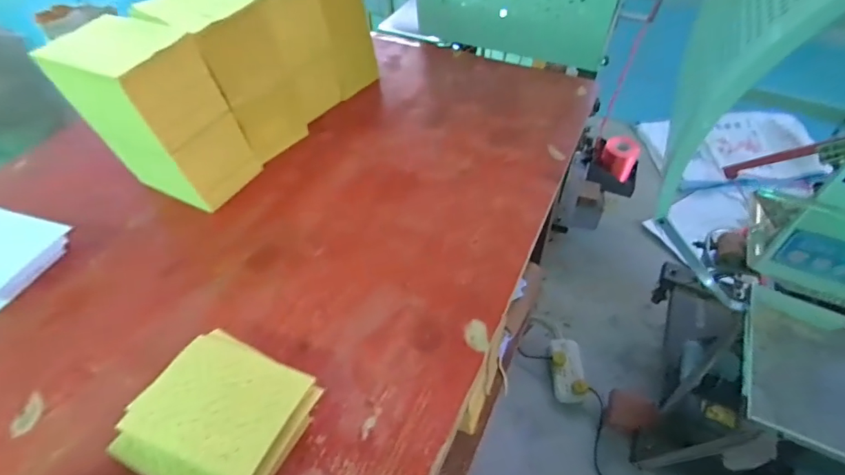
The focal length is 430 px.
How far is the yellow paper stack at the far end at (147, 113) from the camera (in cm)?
65.7
